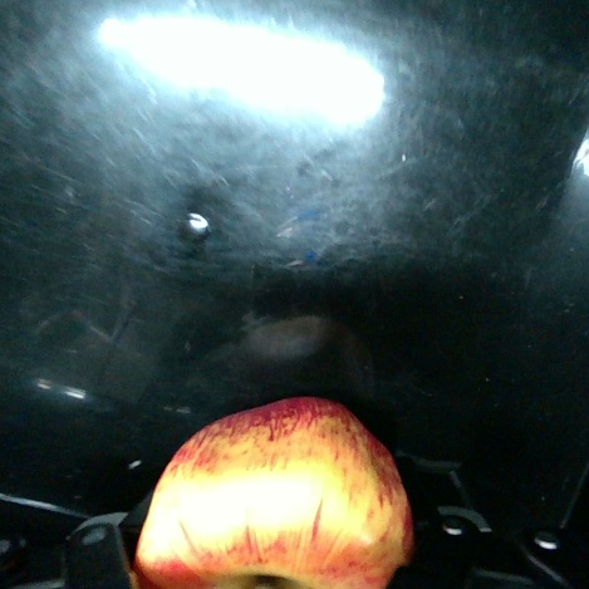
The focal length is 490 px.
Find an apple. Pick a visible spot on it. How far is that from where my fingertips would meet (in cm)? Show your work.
Where the fingertips would meet: pixel (294, 479), depth ≈ 16.4 cm
Apple: pixel (284, 497), depth ≈ 10.5 cm
Forward = object depth - fingertip depth = 10.5 - 16.4 = -5.9 cm
Right of the fingertips ≈ 0.1 cm
Down from the fingertips ≈ -1.8 cm
Straight-line distance = sqrt(forward^2 + right^2 + down^2) = sqrt((-5.9)^2 + 0.1^2 + (-1.8)^2) = 6.2 cm
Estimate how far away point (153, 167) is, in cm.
14.3
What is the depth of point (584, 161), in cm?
14.3
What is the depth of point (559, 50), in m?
0.137
